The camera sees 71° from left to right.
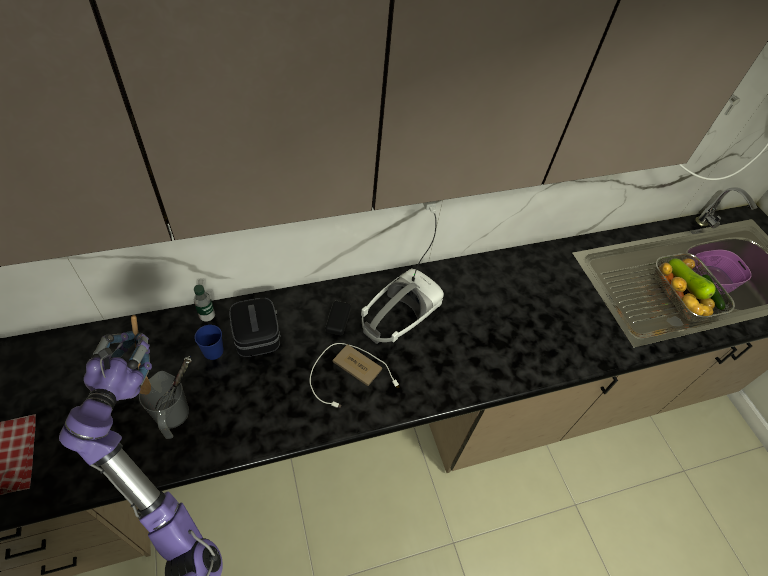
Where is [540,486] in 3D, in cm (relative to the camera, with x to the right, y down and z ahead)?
(72.7, 92.2, 250.9)

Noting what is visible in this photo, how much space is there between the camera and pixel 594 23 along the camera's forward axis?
1.184 meters

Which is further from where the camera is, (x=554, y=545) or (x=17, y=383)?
(x=554, y=545)

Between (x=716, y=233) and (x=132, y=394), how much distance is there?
7.878 feet

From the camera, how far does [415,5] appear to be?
103.5cm

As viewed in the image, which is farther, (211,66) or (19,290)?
(19,290)

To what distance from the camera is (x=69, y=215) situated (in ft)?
3.886

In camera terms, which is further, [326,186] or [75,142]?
[326,186]

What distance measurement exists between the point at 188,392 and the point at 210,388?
0.068 metres

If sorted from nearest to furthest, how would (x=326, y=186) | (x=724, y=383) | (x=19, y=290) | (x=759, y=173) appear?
(x=326, y=186)
(x=19, y=290)
(x=759, y=173)
(x=724, y=383)

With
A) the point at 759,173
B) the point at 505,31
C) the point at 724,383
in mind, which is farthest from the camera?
the point at 724,383

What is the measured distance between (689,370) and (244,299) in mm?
1832

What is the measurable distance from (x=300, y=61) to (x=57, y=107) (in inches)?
17.92

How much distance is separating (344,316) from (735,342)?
1476 millimetres

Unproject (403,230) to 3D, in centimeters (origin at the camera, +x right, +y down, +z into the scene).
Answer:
(7.1, -20.8, 195.3)

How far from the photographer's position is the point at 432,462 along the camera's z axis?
2.536 meters

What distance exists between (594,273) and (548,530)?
115.9cm

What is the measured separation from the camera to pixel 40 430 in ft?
5.315

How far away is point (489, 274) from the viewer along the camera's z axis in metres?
2.137

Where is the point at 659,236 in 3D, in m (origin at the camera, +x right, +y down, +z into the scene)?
(1.197, -0.224, 2.346)

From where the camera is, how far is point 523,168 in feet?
4.887

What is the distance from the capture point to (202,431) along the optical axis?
165.9 centimetres

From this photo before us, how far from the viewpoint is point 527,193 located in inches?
78.36
